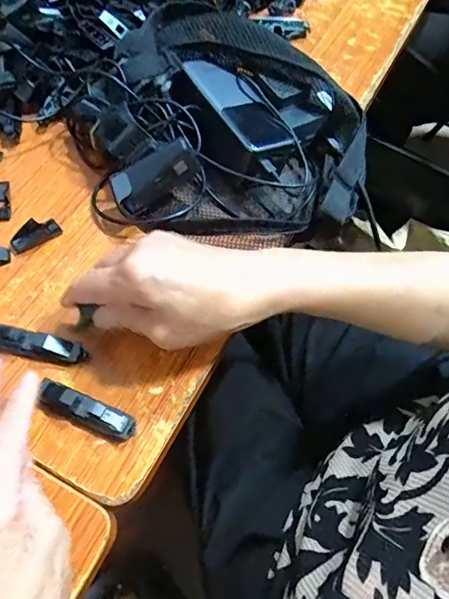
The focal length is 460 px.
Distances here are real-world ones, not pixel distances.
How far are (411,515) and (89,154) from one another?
0.39 meters

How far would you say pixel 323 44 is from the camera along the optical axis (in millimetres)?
552

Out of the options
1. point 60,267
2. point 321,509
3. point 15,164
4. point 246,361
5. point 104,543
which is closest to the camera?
point 104,543

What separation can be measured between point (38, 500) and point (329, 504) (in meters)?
0.20

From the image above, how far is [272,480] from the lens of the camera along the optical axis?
1.407 feet

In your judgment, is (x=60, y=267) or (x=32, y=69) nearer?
(x=60, y=267)

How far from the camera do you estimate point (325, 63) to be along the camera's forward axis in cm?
54.2

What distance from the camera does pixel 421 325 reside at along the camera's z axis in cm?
32.6

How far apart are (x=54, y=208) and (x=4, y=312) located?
0.354 ft

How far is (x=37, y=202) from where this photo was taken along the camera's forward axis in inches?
16.21

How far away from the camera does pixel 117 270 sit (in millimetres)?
280

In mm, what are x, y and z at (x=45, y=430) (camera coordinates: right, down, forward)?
(-126, 92, 320)

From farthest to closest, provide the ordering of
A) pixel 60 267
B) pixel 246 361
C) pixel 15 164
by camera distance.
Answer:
1. pixel 246 361
2. pixel 15 164
3. pixel 60 267

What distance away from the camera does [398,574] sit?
222mm

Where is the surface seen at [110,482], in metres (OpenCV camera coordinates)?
(-0.077, 0.123, 0.307)

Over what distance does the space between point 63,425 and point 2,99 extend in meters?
0.32

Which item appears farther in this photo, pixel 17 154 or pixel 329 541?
pixel 17 154

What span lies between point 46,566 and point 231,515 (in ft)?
0.61

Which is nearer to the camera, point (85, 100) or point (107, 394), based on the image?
point (107, 394)

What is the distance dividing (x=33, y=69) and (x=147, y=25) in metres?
0.12

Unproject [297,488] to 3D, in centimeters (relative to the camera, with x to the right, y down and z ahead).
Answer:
(7.0, 18.1, 43.5)

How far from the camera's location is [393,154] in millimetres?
932

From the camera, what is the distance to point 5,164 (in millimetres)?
430
